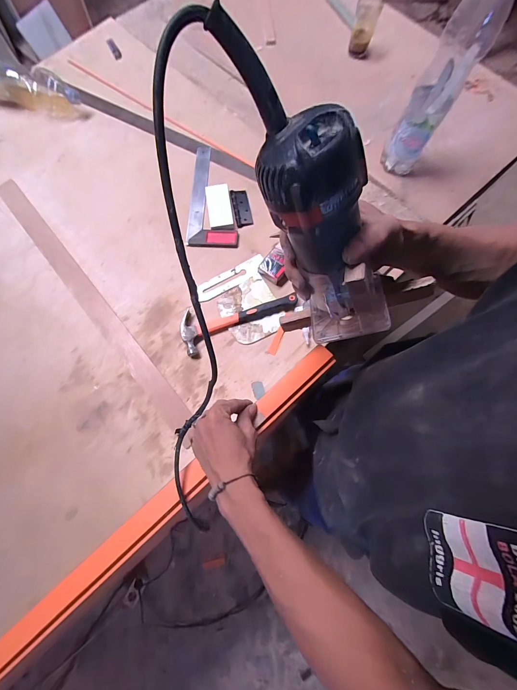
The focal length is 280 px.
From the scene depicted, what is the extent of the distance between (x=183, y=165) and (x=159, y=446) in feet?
2.50

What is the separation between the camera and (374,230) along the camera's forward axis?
0.853 ft

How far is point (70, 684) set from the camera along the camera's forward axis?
1005 mm

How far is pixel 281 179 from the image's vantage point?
21.1cm

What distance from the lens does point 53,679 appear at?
99.6 cm

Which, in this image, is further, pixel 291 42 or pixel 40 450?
pixel 291 42

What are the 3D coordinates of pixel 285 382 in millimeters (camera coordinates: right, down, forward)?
(39, 64, 451)

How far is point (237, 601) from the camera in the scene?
1.16 m

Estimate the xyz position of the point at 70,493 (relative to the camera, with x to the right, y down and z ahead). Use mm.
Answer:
(-381, 302, 510)

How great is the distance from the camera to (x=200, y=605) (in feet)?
3.70

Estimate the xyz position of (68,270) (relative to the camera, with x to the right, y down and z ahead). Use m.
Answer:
(-0.463, -0.172, 0.657)

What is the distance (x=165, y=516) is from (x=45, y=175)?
89.0cm

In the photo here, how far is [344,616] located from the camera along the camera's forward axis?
0.24m

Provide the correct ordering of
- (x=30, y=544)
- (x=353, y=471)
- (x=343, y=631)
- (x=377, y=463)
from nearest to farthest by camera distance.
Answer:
(x=343, y=631) < (x=377, y=463) < (x=353, y=471) < (x=30, y=544)

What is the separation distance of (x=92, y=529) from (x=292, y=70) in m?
1.34

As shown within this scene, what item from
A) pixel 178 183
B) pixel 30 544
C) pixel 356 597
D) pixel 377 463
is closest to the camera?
pixel 356 597

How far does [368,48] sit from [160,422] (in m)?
1.17

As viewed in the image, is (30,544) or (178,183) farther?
(178,183)

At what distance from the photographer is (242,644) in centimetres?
108.3

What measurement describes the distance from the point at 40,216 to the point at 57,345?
0.36m

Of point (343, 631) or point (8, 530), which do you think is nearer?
point (343, 631)

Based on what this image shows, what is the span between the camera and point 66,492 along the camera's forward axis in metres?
0.51

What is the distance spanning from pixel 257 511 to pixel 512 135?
1.11 m
